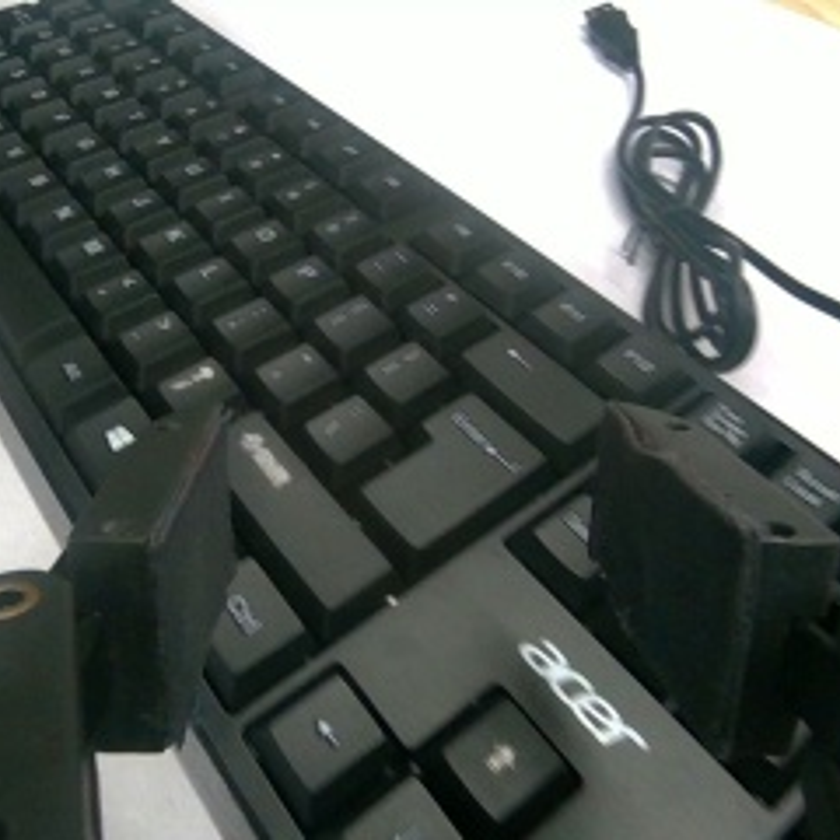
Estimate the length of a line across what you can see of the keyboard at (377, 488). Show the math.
True size ≈ 13.4 cm
Opposite edges: (189, 758), (540, 256)
Size in the image = √((540 - 189)² + (758 - 256)²) = 613 px
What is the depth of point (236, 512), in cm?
14.6
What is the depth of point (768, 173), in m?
0.254
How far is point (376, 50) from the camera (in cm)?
30.8
